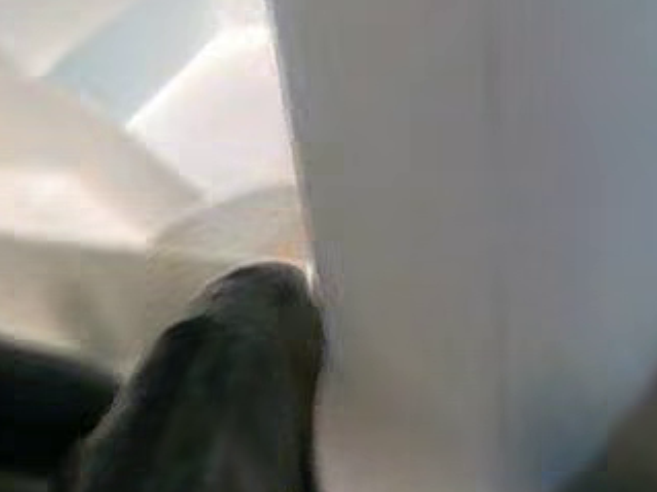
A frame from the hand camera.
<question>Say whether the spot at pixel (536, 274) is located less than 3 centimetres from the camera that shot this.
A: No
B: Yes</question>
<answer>A</answer>
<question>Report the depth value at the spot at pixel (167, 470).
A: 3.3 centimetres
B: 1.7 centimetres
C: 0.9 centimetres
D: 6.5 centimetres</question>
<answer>D</answer>
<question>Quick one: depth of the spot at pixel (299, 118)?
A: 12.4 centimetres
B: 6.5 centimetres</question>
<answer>B</answer>
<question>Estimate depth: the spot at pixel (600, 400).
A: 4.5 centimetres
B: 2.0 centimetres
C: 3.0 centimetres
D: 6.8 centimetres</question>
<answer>D</answer>
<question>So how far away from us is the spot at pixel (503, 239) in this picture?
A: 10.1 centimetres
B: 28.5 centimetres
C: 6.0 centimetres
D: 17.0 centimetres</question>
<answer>C</answer>
